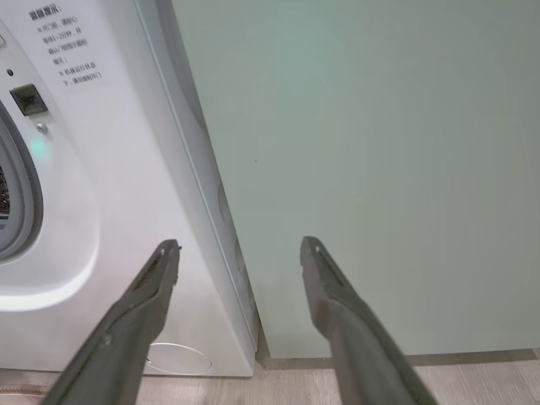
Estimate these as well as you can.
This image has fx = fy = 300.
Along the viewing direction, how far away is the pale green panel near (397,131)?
21.6 cm
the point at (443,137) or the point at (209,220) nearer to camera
the point at (443,137)
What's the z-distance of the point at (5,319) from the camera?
39.3 cm
